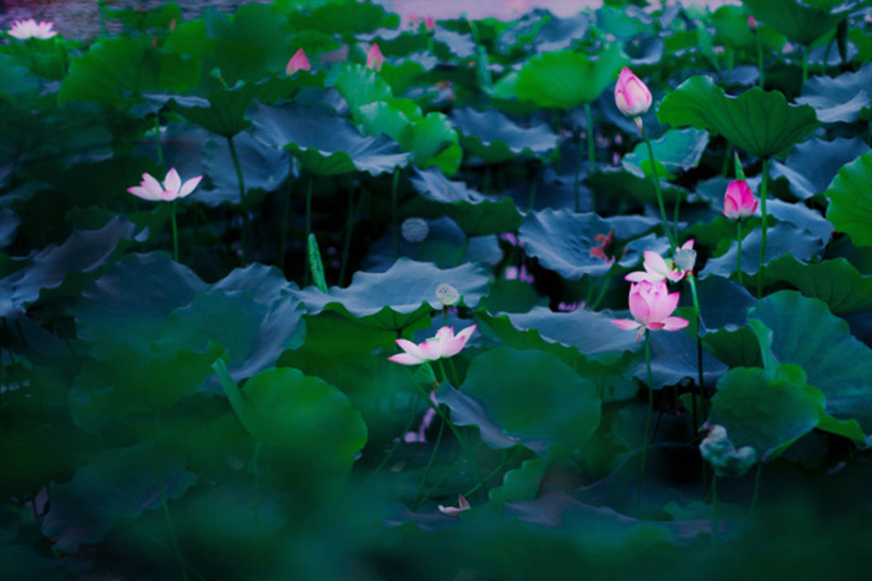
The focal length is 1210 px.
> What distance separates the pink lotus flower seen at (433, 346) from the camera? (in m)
The pink lotus flower seen at (433, 346) lies at roughly 2.417 m from the camera.
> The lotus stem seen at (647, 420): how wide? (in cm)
Width-wise, the lotus stem seen at (647, 420) comes in at 0.9 cm.
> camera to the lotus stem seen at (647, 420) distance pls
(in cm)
In camera coordinates, the lotus stem seen at (647, 420) has a depth of 250.7 cm.
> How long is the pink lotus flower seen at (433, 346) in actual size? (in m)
The real-world length of the pink lotus flower seen at (433, 346) comes to approximately 0.180 m.
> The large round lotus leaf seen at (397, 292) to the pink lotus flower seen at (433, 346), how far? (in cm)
Taking depth into account, the large round lotus leaf seen at (397, 292) and the pink lotus flower seen at (433, 346) are 56.1 cm apart.
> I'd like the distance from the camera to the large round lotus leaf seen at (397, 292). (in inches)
In this image, the depth of the large round lotus leaf seen at (397, 292) is roughly 116.6 in.
